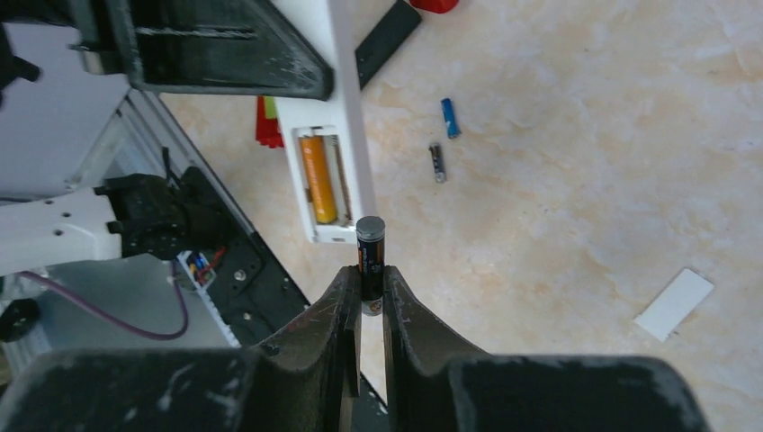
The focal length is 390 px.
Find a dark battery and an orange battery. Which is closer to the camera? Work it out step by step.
Dark battery: pixel (369, 227), depth ≈ 12.8 cm
Orange battery: pixel (310, 143), depth ≈ 18.1 cm
Comparison: 12.8 < 18.1
Closer: dark battery
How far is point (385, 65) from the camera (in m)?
0.451
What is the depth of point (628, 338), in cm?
33.7
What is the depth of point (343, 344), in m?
0.088
